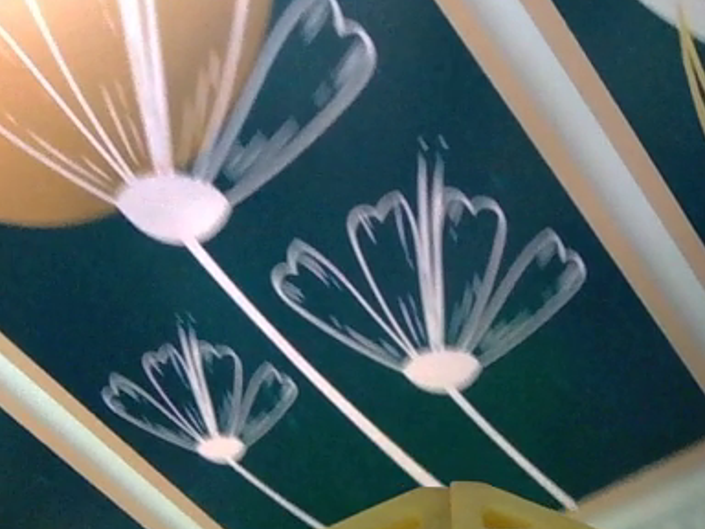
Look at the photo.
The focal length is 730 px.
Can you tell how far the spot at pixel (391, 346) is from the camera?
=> 410 mm.
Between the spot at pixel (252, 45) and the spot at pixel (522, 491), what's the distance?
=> 307 mm.
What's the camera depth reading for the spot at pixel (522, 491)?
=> 447 mm.
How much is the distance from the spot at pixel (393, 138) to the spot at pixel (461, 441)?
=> 192 mm.
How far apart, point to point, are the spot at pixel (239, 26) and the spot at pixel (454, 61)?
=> 101 mm.
